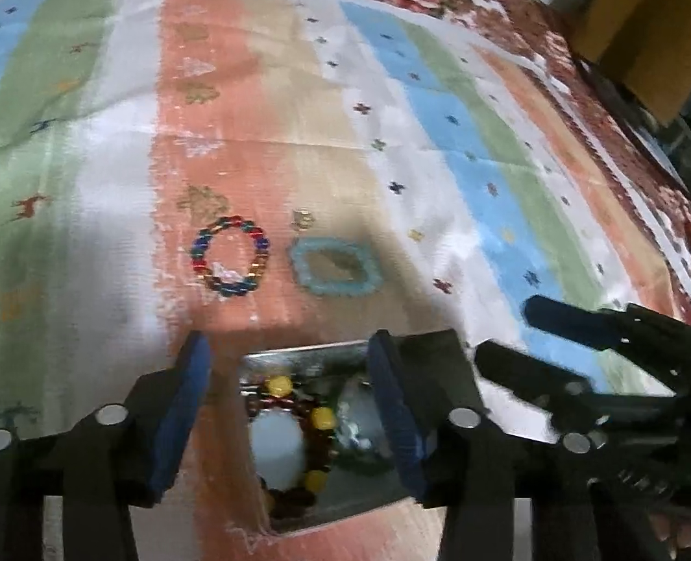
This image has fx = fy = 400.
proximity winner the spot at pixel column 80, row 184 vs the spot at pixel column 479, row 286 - The spot at pixel column 80, row 184.
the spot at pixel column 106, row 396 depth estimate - 0.20 m.
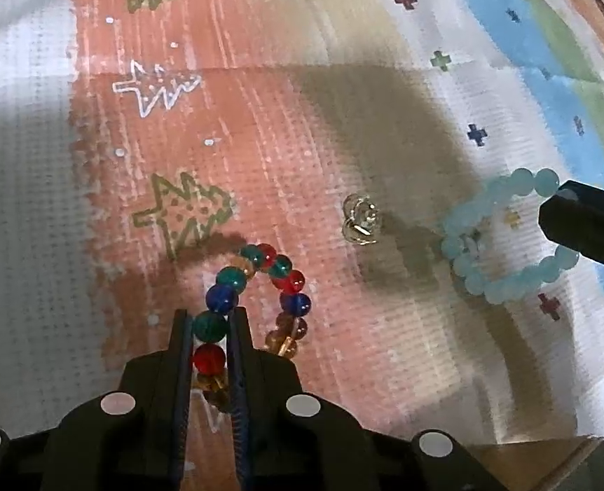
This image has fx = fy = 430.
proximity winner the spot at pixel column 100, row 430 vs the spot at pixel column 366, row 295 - The spot at pixel column 100, row 430.
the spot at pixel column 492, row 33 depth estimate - 0.31 m.
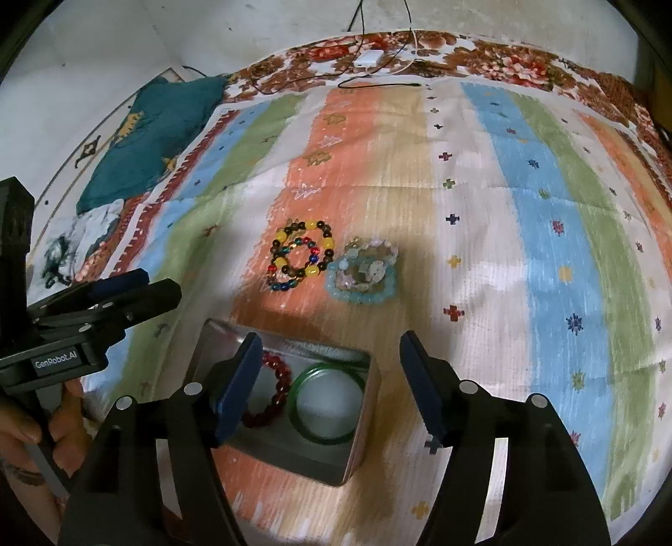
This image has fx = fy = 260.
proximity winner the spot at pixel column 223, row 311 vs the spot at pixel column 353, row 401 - The spot at pixel column 353, row 401.
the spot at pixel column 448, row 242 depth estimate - 0.25 m.
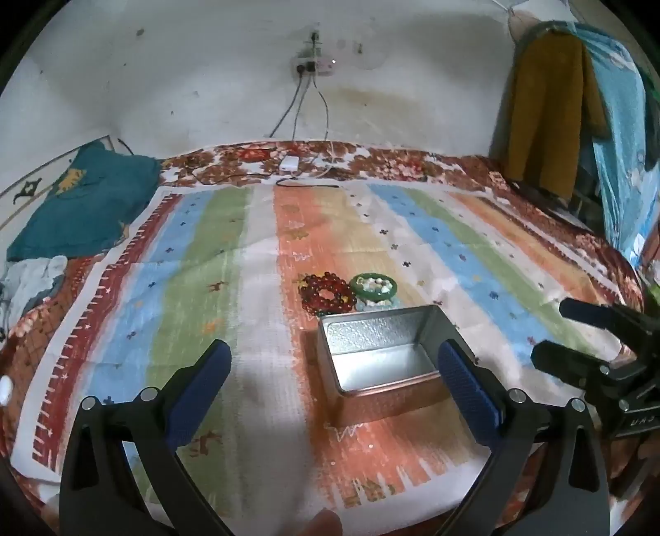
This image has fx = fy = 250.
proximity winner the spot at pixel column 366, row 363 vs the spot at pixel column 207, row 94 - The spot at pixel column 366, row 363.
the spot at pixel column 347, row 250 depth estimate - 0.48 m.
